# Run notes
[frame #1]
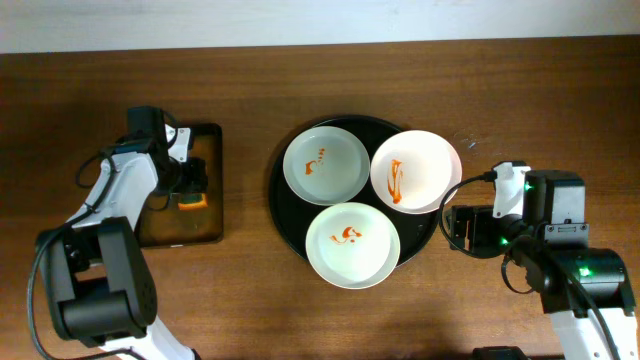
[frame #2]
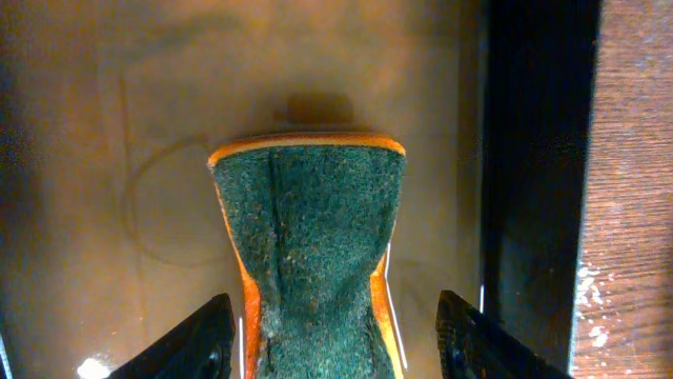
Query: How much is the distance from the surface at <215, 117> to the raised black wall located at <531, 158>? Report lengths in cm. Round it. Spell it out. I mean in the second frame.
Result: Ten centimetres
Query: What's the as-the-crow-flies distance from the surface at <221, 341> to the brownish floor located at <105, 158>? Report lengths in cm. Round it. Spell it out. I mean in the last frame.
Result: Seven centimetres
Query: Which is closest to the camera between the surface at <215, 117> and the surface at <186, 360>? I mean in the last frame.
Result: The surface at <186, 360>
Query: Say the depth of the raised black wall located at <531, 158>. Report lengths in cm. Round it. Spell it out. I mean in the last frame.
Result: Ten centimetres
